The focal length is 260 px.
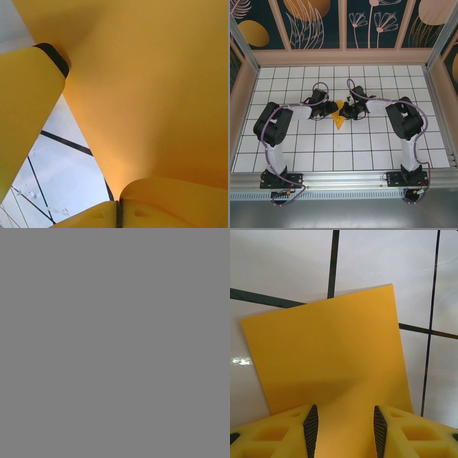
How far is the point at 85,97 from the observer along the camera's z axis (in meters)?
0.112

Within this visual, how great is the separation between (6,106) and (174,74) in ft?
0.152

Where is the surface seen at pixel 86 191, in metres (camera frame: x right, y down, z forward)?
(-0.016, 0.045, 0.153)

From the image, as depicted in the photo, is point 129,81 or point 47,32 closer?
point 129,81

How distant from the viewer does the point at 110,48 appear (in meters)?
0.090

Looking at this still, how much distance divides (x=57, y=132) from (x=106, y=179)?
0.134 feet

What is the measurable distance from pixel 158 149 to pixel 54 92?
0.040 metres

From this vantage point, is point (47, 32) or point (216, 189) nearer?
point (216, 189)

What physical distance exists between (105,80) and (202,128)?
0.040m

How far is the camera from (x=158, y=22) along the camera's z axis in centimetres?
7.2

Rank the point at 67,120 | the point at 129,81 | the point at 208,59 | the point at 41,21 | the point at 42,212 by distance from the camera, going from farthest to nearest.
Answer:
1. the point at 42,212
2. the point at 67,120
3. the point at 41,21
4. the point at 129,81
5. the point at 208,59

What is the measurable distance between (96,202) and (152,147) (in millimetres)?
72

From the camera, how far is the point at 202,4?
61 mm

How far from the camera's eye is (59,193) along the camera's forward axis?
0.626 feet

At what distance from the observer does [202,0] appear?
2.39 inches

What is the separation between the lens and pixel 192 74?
0.232ft

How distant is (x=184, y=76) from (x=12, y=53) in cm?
4.8

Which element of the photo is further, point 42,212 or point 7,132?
point 42,212

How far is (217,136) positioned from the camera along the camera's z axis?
2.85 inches

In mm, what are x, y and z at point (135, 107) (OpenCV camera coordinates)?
(8, -2, 92)

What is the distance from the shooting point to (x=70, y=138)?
0.140m

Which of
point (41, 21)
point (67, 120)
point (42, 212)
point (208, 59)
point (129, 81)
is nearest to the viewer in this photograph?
point (208, 59)

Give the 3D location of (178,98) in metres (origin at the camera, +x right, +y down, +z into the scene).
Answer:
(0.019, -0.004, 0.077)
